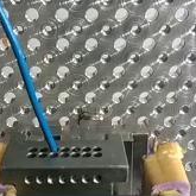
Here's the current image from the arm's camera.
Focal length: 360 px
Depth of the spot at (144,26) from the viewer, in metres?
Approximately 0.258 metres.
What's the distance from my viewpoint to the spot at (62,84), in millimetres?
Approximately 270 millimetres.
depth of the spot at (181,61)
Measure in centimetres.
Approximately 27.2 centimetres.
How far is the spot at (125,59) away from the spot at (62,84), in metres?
Approximately 0.051 metres.
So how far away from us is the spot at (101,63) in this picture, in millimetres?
Approximately 266 millimetres.
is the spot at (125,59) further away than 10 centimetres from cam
Yep.
